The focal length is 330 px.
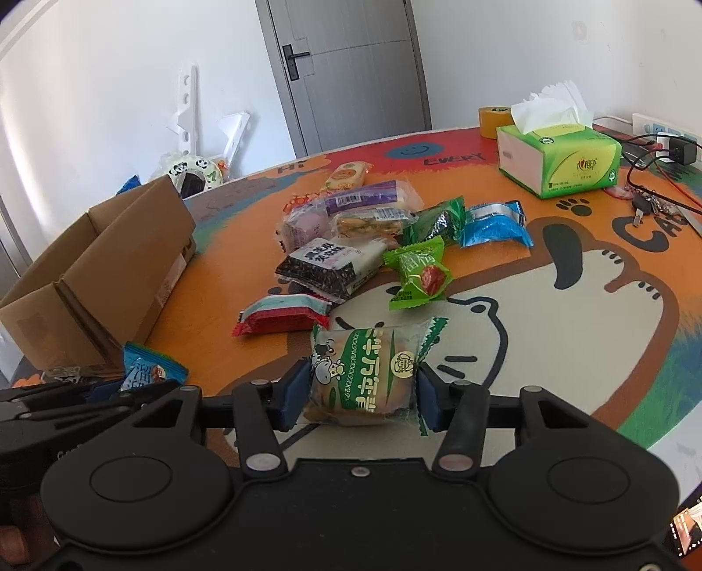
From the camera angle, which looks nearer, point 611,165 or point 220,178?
point 611,165

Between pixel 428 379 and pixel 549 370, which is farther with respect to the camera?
pixel 549 370

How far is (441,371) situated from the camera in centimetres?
17.0

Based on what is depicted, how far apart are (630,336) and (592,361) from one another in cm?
3.8

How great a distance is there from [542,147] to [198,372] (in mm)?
351

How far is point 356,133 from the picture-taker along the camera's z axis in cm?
180.8

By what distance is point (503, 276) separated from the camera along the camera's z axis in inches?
8.57

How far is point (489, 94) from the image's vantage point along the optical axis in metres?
1.064

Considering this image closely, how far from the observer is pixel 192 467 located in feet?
0.165

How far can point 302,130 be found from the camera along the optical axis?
5.716 ft

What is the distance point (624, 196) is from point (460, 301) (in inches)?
10.59

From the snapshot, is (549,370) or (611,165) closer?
(549,370)

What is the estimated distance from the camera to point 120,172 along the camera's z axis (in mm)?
1614

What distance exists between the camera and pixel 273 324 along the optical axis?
21.5 cm

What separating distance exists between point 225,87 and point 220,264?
68.54 inches

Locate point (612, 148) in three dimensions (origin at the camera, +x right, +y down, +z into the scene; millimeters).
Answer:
(279, -156, 257)

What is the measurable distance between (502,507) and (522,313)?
6.59 inches

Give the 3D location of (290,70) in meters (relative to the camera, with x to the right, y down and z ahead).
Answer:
(-0.393, -1.230, 1.516)

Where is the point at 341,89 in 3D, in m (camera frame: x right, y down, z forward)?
(-0.110, -1.149, 1.634)

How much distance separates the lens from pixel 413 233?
0.801 feet

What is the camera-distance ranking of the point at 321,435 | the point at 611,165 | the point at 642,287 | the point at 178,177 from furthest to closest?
the point at 178,177
the point at 611,165
the point at 642,287
the point at 321,435

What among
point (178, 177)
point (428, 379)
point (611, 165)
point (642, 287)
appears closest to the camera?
point (428, 379)

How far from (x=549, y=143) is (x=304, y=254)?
256 millimetres
